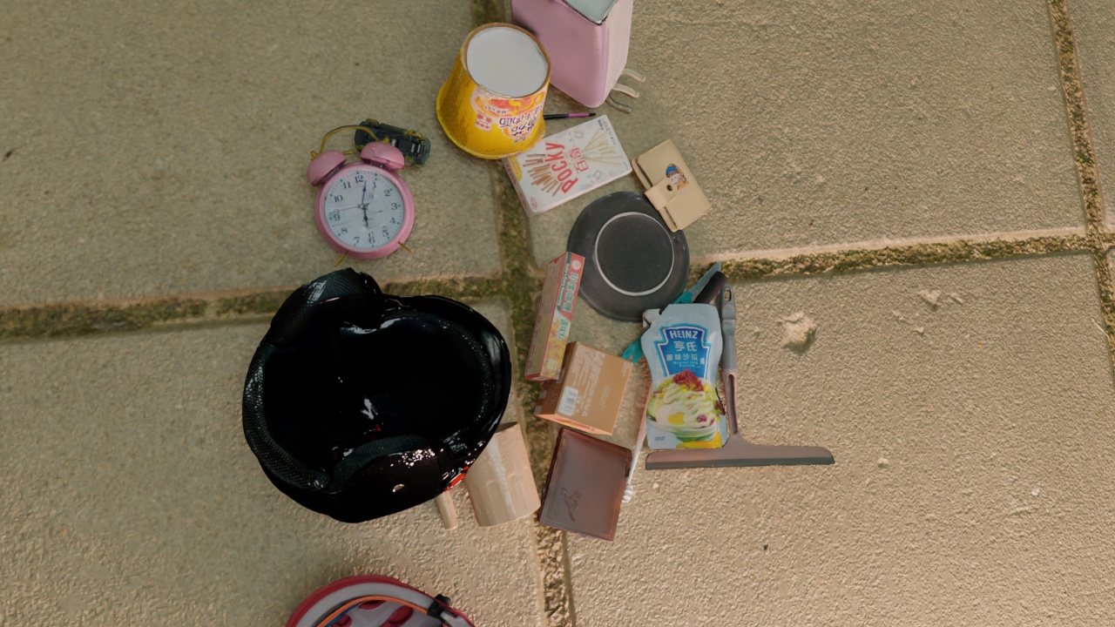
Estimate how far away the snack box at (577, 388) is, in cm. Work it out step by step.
Edges: (596, 348), (571, 427)
Physical span: about 10.3 cm
Apparent span = sqrt((596 - 571)^2 + (427 - 348)^2) = 83 px
Focal length: about 800 px
Distance from the camera = focal length * physical span / apparent span = 800 * 10.3 / 83 = 99.3 cm
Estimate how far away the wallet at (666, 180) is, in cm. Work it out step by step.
Edges: (649, 149), (692, 223)
Physical span: about 11.6 cm
Apparent span = sqrt((692 - 649)^2 + (223 - 149)^2) = 86 px
Distance from the camera = focal length * physical span / apparent span = 800 * 11.6 / 86 = 107.9 cm
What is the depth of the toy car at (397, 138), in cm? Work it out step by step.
Edges: (355, 132), (429, 154)
Physical span: about 9.5 cm
Apparent span = sqrt((429 - 355)^2 + (154 - 132)^2) = 77 px
Distance from the camera = focal length * physical span / apparent span = 800 * 9.5 / 77 = 98.7 cm
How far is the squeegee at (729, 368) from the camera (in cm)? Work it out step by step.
Edges: (645, 460), (834, 460)
Physical span: about 25.5 cm
Apparent span = 834 - 645 = 189 px
Distance from the camera = focal length * physical span / apparent span = 800 * 25.5 / 189 = 107.9 cm
